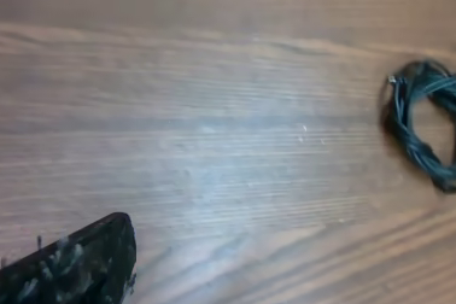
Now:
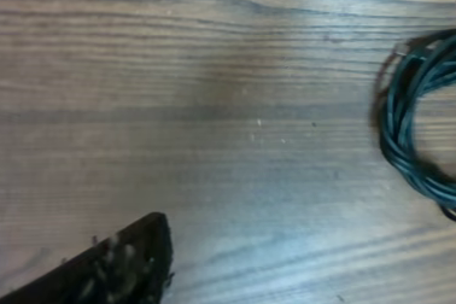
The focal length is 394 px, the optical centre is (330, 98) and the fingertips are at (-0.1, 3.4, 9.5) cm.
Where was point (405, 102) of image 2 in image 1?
[406, 101]
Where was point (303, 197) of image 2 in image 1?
[342, 190]
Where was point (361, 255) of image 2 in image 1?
[392, 241]
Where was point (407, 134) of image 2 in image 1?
[411, 123]
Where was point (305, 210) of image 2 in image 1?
[345, 201]
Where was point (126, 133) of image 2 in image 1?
[202, 137]
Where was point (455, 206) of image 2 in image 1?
[451, 186]
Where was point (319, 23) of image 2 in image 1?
[336, 62]
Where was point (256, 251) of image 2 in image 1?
[310, 244]
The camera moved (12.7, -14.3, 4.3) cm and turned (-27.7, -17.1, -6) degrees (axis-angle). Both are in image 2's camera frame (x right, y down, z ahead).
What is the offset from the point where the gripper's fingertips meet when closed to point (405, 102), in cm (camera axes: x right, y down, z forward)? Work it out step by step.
Match in image 1: (406, 101)
Lens distortion: small
Without the rotation = (406, 101) rotated by (27.7, 17.1, 6) degrees = (572, -101)
Parallax in y = -101 - 102 = -203 px
Pixels from centre = -101 - 98 = -199 px
Depth = (focal length * move down - pixels from centre * move ahead) / parallax = (394 * (-14.3) - (-199) * 4.3) / (-203) = (-5634.2 - (-855.7)) / (-203) = -4778.5 / (-203) = 23.5 cm
Right of the camera = (x - centre x) * depth / focal length = (405 - 330) * 23.5 / 394 = 4.5 cm
Down from the camera = (y - centre y) * depth / focal length = (102 - 98) * 23.5 / 394 = 0.2 cm
From the fingertips = (right, down, depth) - fingertips = (4.5, 0.2, 23.5) - (-0.1, 3.4, 9.5) = (4.6, -3.2, 14.0) cm
Would the fingertips close on that exact spot? no
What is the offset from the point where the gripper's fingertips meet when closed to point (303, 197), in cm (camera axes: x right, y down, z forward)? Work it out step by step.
Match in image 1: (342, 190)
Lens distortion: small
Without the rotation = (342, 190) rotated by (27.7, 17.1, 6) degrees = (467, 2)
Parallax in y = 2 - 197 = -195 px
Pixels from centre = 2 - 98 = -96 px
Depth = (focal length * move down - pixels from centre * move ahead) / parallax = (394 * (-14.3) - (-96) * 4.3) / (-195) = (-5634.2 - (-412.8)) / (-195) = -5221.4 / (-195) = 26.8 cm
Right of the camera = (x - centre x) * depth / focal length = (303 - 330) * 26.8 / 394 = -1.8 cm
Down from the camera = (y - centre y) * depth / focal length = (197 - 98) * 26.8 / 394 = 6.7 cm
From the fingertips = (right, down, depth) - fingertips = (-1.8, 6.7, 26.8) - (-0.1, 3.4, 9.5) = (-1.7, 3.3, 17.3) cm
Would the fingertips close on that exact spot? no
